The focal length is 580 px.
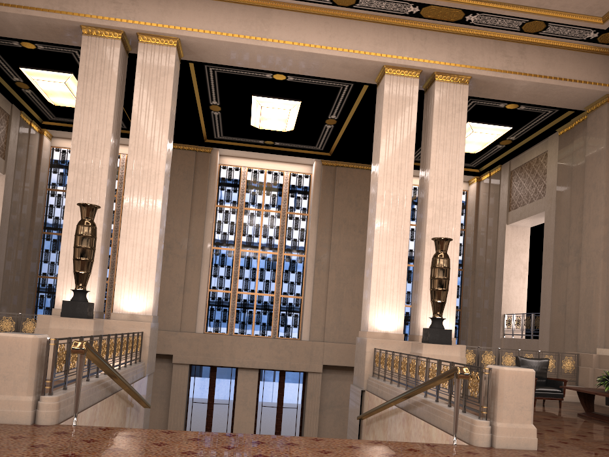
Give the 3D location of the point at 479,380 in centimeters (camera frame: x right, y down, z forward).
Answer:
(183, 158, 586)

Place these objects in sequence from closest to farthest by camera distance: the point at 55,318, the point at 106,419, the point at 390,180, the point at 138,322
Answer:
the point at 106,419 → the point at 55,318 → the point at 138,322 → the point at 390,180

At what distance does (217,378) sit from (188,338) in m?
1.54

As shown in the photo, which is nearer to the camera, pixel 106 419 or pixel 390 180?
pixel 106 419

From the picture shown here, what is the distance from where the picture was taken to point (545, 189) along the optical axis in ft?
48.5

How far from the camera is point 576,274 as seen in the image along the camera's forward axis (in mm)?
12654

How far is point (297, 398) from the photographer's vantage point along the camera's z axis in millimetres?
17258

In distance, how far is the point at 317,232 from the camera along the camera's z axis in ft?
59.0

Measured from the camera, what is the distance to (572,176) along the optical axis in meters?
13.4

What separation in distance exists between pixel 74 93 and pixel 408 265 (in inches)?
429

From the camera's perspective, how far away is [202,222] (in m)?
17.7

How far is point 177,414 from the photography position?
16333 mm

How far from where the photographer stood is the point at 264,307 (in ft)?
59.2

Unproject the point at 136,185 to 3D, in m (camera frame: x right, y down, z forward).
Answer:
(-3.12, -0.78, 10.87)

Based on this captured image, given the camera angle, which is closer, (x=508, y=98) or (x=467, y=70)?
(x=467, y=70)

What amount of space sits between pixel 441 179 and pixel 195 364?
9625mm

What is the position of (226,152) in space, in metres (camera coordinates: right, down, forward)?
(-2.42, -2.34, 18.35)

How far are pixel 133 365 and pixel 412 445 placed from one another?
535 cm

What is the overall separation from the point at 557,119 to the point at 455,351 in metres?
7.49

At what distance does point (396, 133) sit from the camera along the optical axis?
11.6 meters

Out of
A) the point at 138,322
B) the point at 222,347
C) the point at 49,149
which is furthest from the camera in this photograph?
the point at 49,149

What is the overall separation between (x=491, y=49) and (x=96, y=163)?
8.00 metres

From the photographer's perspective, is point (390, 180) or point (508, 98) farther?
point (508, 98)
